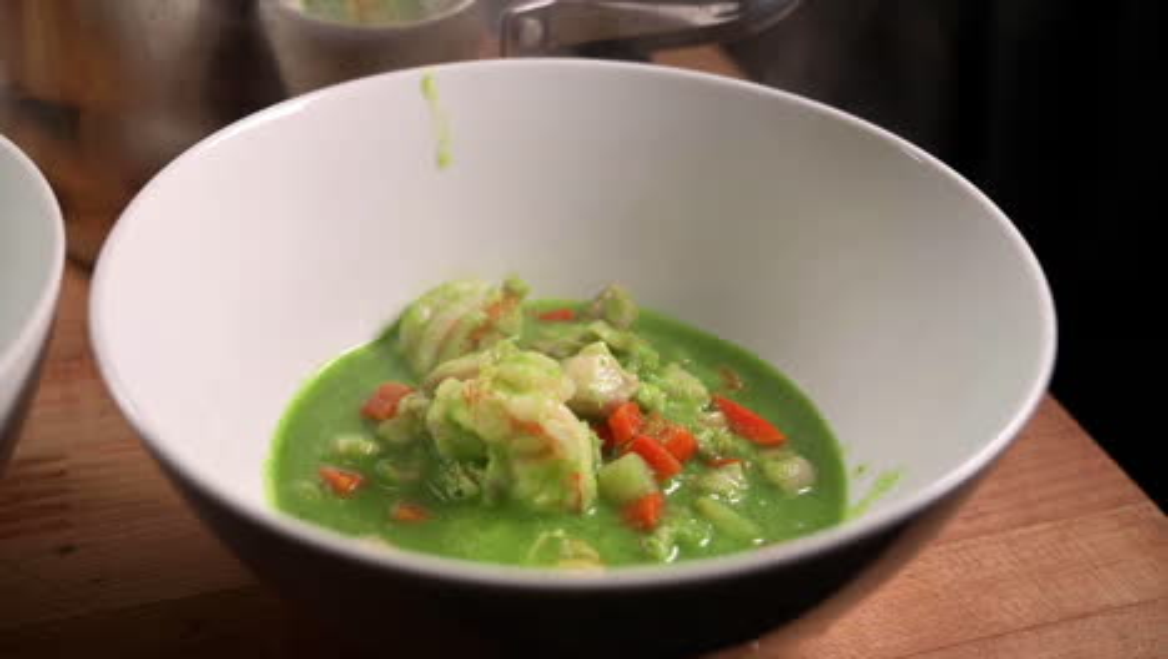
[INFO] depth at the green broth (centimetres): 49.0
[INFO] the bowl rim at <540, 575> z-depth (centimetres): 39.1
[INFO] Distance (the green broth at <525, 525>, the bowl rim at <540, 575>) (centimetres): 9.9
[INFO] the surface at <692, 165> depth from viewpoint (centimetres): 57.5
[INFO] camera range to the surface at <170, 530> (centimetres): 51.8
